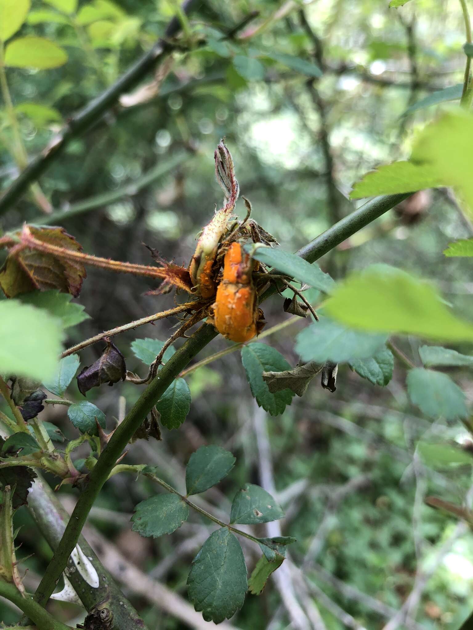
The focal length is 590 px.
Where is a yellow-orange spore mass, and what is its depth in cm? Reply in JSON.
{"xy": [236, 298], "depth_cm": 14.4}
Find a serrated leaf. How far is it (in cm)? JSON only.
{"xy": [219, 578], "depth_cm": 16.1}
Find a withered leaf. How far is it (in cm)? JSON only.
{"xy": [293, 378], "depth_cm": 16.4}
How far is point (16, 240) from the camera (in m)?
0.146
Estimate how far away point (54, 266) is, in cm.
16.0
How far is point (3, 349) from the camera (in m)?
0.105
